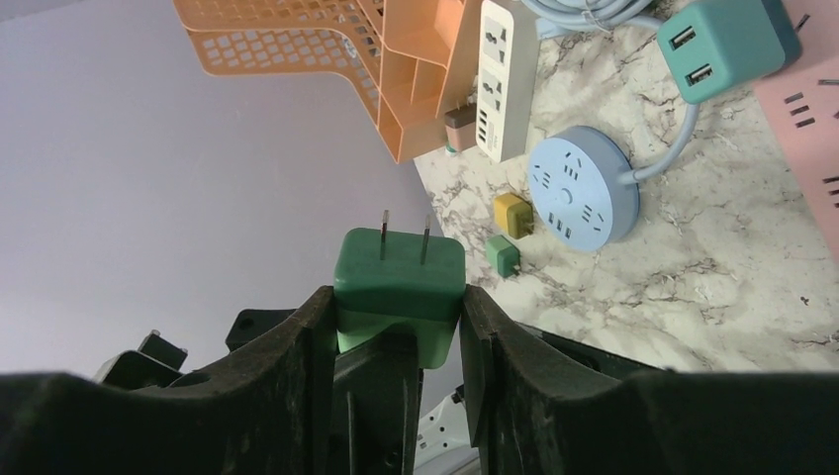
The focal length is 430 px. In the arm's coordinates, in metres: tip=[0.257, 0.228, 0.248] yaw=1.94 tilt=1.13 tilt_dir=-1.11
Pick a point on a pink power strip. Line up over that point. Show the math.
Pink power strip: pixel (796, 94)
Where the gripper would land: (795, 123)
Error right in the image ~ -0.007 m
Error up in the image ~ 0.011 m
Image right, in the arm's axes = (cos(yaw), sin(yaw)) = (cos(1.94), sin(1.94)) = (-0.361, 0.933)
Image up, in the arm's axes = (-sin(yaw), cos(yaw)) = (-0.933, -0.361)
Move = error right * image right + error up * image up = -0.007 * (-0.361, 0.933) + 0.011 * (-0.933, -0.361) = (-0.008, -0.011) m
Goal = tip + move = (0.257, 0.228) + (-0.008, -0.011) = (0.249, 0.217) m
Distance to move = sqrt((-0.008)**2 + (-0.011)**2) = 0.014 m
Lined up before moving (within 0.02 m)? 0.014 < 0.02, so yes
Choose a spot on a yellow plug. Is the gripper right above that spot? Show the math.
Yellow plug: pixel (513, 210)
Where the gripper would land: (795, 123)
Error right in the image ~ -0.164 m
Error up in the image ~ -0.251 m
Image right, in the arm's axes = (cos(yaw), sin(yaw)) = (cos(1.94), sin(1.94)) = (-0.361, 0.933)
Image up, in the arm's axes = (-sin(yaw), cos(yaw)) = (-0.933, -0.361)
Move = error right * image right + error up * image up = -0.164 * (-0.361, 0.933) + (-0.251) * (-0.933, -0.361) = (0.293, -0.062) m
Goal = tip + move = (0.257, 0.228) + (0.293, -0.062) = (0.550, 0.166) m
Distance to move = sqrt(0.293**2 + (-0.062)**2) = 0.299 m
Lined up (within 0.02 m)? 0.299 >= 0.02, so no
